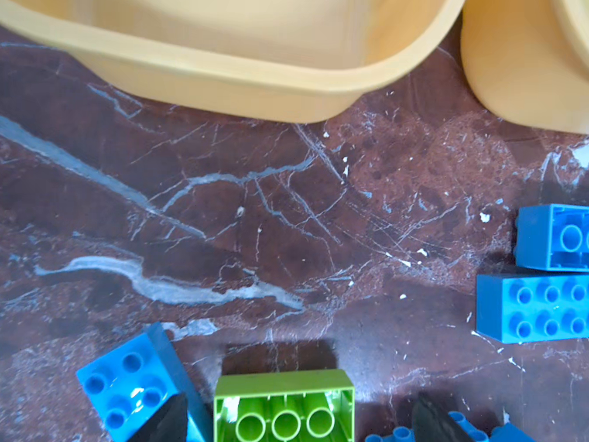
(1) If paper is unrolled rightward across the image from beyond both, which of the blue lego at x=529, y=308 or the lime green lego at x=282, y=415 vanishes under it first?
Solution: the lime green lego
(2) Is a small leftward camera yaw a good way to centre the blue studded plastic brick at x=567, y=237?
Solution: no
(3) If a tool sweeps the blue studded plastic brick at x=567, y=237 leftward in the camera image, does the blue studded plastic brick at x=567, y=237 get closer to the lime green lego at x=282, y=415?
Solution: yes
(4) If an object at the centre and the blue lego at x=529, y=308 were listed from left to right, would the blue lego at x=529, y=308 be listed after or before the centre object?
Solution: after
